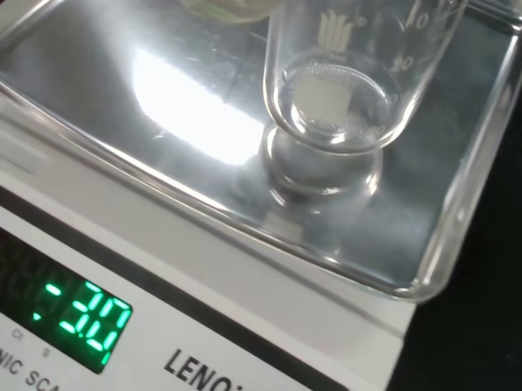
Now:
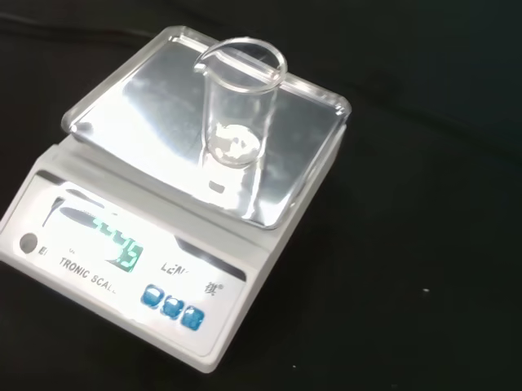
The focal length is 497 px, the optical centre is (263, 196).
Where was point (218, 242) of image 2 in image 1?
[288, 312]
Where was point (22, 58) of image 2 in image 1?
out of view
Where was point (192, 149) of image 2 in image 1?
[229, 104]
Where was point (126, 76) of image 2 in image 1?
out of view
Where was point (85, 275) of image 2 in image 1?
[14, 370]
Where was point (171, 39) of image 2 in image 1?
out of view
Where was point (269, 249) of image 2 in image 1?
[399, 330]
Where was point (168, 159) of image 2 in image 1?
[179, 126]
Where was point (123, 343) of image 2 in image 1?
out of view
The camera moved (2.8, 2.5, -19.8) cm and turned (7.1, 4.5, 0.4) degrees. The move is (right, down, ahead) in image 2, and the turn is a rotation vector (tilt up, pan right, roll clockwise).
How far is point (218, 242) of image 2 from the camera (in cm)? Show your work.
Same point in image 1: (288, 312)
Lens distortion: small
Without the rotation = (288, 312) rotated by (-7.1, -4.5, -0.4) degrees = (250, 379)
Disparity in y = 379 − 242 = 137 px
Pixels from centre = 379 − 196 = 183 px
Depth = (focal length × move down − pixels from centre × move ahead) / disparity = (497 × 2.5 − 183 × (-19.8)) / 137 = (1242.5 − (-3623.4)) / 137 = 4865.9 / 137 = 35.5 cm
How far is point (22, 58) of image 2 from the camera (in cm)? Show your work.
Same point in image 1: out of view, so can't triangulate
Estimated depth ≈ 51.4 cm
